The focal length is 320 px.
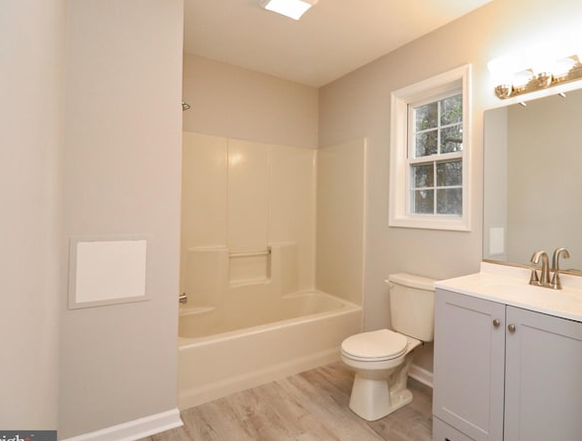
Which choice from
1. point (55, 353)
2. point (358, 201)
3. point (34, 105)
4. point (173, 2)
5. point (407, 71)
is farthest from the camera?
point (358, 201)

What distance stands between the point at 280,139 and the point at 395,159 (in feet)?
4.09

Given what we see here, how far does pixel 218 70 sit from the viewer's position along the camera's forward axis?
2.90 m

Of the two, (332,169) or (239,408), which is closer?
(239,408)

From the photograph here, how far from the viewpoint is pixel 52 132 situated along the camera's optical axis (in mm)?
1340

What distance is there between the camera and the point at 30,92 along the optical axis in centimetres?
94

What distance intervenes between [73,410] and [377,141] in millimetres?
2728

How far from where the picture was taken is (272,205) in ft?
10.7

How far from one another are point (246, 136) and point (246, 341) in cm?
186

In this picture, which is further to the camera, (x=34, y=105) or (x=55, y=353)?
(x=55, y=353)

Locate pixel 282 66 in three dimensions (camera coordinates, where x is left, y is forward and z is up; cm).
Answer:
(8, 295, 144)

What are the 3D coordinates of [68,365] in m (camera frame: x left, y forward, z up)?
(1.13, 1.64, -0.74)

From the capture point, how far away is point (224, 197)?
2.99m

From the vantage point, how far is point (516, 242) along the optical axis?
189cm

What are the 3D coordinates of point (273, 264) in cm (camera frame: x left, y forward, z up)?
(18, 322, -44)

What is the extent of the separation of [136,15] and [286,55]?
51.0 inches

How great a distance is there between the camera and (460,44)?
2.11 metres

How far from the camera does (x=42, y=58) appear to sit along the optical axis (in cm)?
110

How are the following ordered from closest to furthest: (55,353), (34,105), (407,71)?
(34,105), (55,353), (407,71)

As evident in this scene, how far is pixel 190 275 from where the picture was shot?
9.18 feet

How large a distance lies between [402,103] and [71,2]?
7.35ft

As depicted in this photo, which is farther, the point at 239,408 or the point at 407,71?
the point at 407,71

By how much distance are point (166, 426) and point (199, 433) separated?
0.20m
